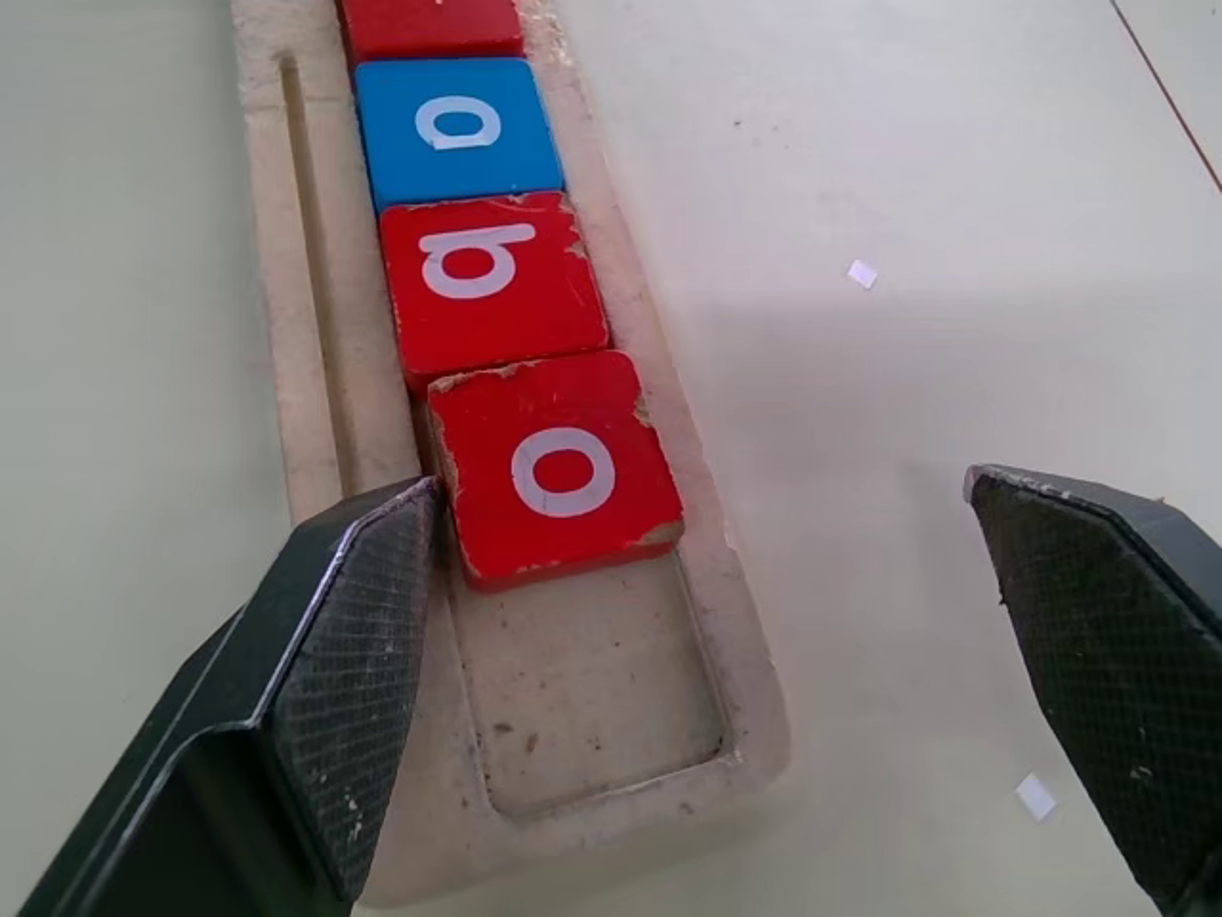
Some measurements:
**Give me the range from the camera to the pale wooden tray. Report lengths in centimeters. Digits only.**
10.0

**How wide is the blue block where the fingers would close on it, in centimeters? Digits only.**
3.2

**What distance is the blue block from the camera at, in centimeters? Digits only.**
13.3

